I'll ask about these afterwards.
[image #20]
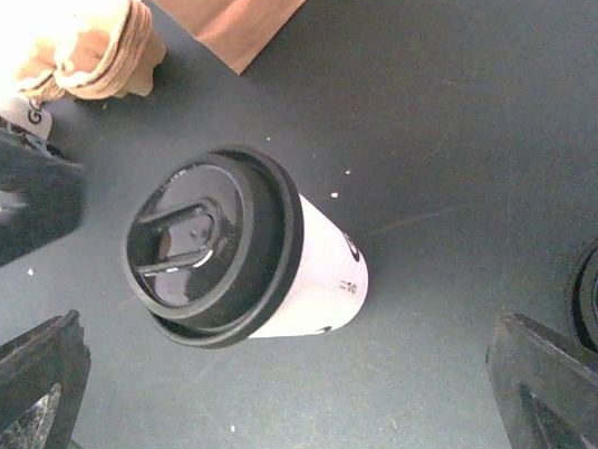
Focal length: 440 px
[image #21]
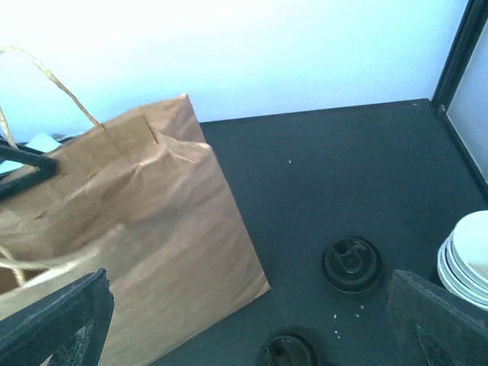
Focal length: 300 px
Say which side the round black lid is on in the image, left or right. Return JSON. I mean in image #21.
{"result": "right"}
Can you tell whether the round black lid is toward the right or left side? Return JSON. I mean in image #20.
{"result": "left"}
